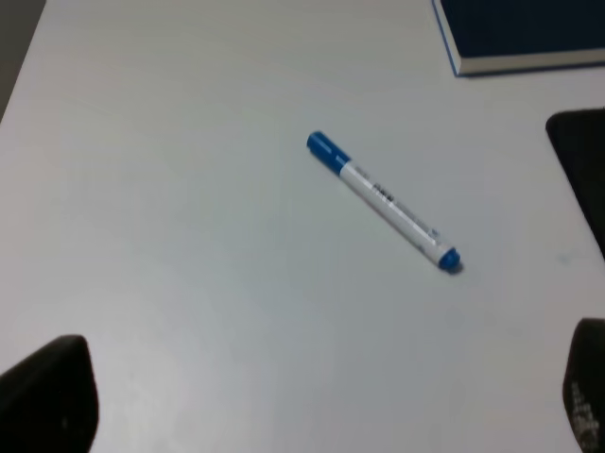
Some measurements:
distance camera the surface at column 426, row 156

420 mm

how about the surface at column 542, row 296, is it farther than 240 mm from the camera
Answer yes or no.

yes

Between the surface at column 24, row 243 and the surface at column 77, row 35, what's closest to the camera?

the surface at column 24, row 243

